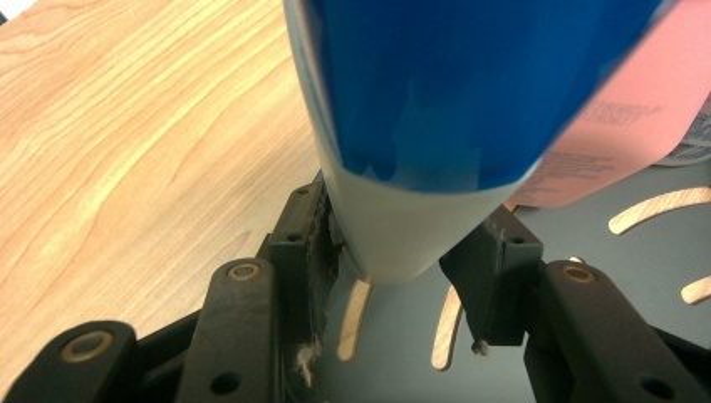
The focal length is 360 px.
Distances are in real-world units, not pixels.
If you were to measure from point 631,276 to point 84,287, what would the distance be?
24.8 centimetres

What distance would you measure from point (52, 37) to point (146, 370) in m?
0.227

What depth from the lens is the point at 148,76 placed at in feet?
0.636

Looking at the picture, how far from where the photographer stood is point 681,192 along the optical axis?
0.171 meters

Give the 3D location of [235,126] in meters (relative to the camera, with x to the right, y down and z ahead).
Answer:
(-0.060, -0.038, 0.185)

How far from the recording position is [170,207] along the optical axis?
0.571 ft

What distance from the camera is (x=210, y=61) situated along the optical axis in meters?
0.196

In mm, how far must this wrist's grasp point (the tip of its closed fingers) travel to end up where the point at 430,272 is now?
63

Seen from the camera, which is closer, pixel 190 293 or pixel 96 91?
pixel 190 293

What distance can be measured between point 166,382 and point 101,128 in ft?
0.568

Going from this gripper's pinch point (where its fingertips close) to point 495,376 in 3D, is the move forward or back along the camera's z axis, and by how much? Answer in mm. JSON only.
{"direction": "forward", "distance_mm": 40}

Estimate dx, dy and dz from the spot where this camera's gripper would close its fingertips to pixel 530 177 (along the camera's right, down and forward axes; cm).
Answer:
(5.2, -1.5, 1.5)

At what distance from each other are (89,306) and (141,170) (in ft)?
0.218

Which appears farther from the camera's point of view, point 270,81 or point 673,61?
point 270,81

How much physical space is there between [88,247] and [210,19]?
13.6 cm

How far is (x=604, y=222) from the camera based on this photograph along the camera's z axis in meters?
0.169

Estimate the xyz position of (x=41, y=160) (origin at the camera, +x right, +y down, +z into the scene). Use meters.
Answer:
(-0.158, -0.021, 0.182)

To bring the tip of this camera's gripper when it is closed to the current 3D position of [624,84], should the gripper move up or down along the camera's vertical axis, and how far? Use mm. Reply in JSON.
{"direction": "up", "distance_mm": 34}

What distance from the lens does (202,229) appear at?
0.560 feet

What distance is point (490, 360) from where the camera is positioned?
15.4 centimetres

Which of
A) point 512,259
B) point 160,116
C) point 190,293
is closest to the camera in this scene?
point 512,259

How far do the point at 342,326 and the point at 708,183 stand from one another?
0.608 feet

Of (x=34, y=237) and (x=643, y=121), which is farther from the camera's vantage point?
(x=34, y=237)

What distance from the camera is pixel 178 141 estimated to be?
18.3 centimetres

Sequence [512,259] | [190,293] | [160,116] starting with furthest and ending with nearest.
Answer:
[160,116]
[190,293]
[512,259]

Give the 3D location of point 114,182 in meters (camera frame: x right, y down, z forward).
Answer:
(-0.118, -0.009, 0.178)

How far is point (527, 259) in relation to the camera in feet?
0.252
